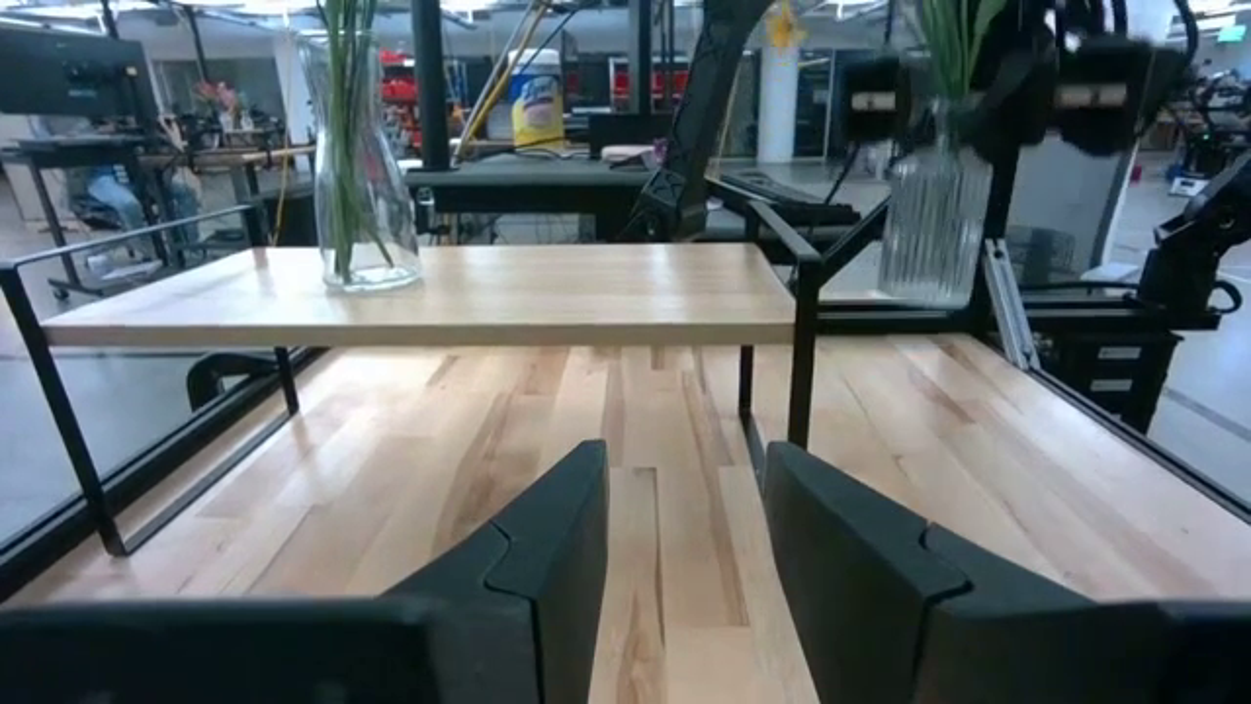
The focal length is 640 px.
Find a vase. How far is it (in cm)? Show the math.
Position in the image: (362, 206)
Endpoints: (314, 168), (392, 158)
Span in the image = sqrt((392 - 314)**2 + (168 - 158)**2) = 79 px
True span ~ 4.4 cm
Depth = focal length * true span / span in the image = 640 * 4.4 / 79 = 35.6 cm
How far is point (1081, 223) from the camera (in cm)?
244.7
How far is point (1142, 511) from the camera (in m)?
0.408
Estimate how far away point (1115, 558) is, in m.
0.368
